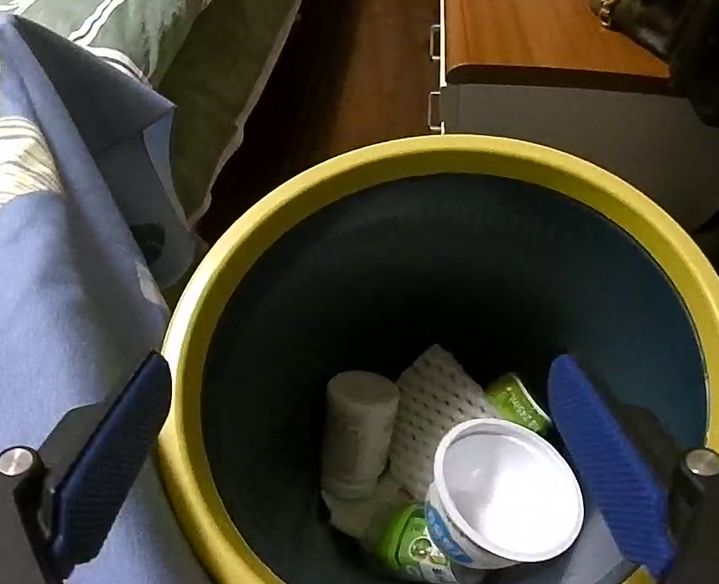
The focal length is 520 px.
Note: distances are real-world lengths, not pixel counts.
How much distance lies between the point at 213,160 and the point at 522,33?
59.6 centimetres

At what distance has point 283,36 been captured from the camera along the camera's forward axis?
117.1cm

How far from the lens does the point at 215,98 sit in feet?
2.884

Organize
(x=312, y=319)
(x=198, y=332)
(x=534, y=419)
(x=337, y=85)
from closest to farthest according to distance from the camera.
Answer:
1. (x=198, y=332)
2. (x=312, y=319)
3. (x=534, y=419)
4. (x=337, y=85)

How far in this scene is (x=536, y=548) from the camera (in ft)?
0.772

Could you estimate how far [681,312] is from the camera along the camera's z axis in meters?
0.195

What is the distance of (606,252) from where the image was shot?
231 millimetres

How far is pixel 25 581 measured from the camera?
1.93 inches

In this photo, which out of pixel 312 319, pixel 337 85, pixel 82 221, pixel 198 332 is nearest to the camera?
pixel 198 332

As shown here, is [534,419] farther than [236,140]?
No

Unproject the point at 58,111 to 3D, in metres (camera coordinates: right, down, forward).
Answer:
(-0.186, -0.105, 0.263)

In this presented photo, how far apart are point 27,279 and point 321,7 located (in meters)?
1.890

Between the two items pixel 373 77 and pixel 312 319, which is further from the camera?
pixel 373 77

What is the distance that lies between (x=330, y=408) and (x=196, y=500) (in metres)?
0.168

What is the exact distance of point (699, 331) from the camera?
0.184 metres

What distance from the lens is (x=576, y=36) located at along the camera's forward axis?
484mm

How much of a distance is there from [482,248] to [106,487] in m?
0.228

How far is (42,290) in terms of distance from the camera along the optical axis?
6.29 inches

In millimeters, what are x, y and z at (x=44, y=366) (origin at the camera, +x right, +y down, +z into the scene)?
(-101, 27, 143)

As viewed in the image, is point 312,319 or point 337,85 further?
point 337,85

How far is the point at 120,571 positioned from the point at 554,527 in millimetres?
220

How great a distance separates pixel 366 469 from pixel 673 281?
221mm

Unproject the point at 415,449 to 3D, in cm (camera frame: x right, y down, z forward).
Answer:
(3.6, 10.3, 32.6)
